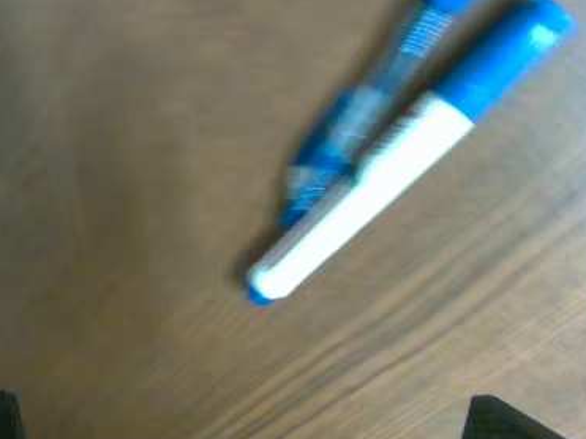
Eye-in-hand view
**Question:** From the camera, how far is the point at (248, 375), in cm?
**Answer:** Its depth is about 23.1 cm.

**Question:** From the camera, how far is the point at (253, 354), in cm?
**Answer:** Its depth is about 22.6 cm.

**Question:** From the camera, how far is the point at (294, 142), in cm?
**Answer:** Its depth is about 19.0 cm.

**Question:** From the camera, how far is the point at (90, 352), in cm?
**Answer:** Its depth is about 24.2 cm.

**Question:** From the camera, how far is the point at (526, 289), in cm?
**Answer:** Its depth is about 19.6 cm.

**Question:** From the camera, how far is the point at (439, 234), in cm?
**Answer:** Its depth is about 19.4 cm.

